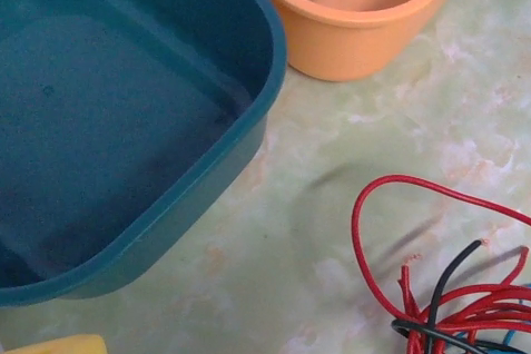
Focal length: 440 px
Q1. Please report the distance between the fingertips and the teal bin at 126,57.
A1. 211 millimetres

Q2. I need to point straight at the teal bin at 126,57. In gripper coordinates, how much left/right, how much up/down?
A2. 113 millimetres to the left / 22 millimetres up

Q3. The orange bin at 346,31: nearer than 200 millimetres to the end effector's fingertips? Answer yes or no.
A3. yes

